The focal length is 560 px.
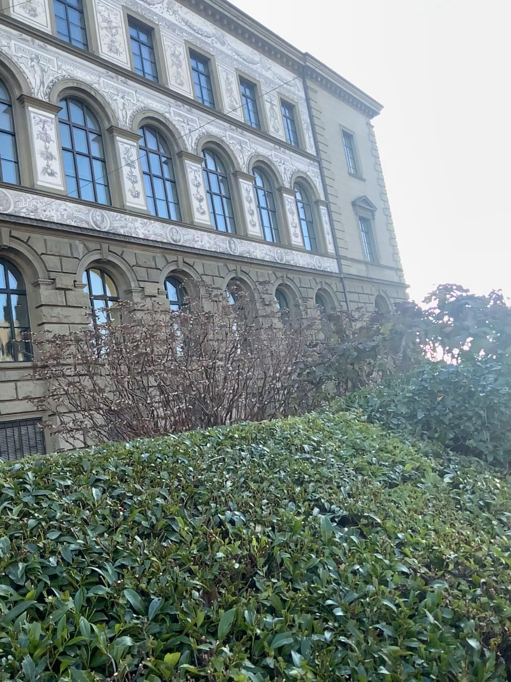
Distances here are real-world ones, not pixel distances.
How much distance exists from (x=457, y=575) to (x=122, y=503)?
3.75 feet

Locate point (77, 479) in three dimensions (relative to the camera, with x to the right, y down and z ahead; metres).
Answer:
(-0.61, 0.50, 1.95)

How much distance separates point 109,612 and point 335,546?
2.61ft

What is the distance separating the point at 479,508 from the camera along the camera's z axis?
8.32 ft

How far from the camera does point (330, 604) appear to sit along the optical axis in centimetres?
154

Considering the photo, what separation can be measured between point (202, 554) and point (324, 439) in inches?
54.7

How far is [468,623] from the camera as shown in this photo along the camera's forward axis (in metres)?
1.62

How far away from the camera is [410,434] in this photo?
3.47 m

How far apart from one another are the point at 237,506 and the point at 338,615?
0.58 metres

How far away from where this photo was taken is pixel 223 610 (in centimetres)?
143

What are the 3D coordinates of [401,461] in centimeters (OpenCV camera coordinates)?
(76, 65, 290)

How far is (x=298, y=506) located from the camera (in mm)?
2086

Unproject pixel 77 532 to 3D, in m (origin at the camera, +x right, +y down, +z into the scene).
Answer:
(-0.50, 0.56, 1.59)

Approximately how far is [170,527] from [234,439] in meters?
1.02

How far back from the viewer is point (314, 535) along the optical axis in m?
1.90

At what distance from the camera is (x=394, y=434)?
3.40m

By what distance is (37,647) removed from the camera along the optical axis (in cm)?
120
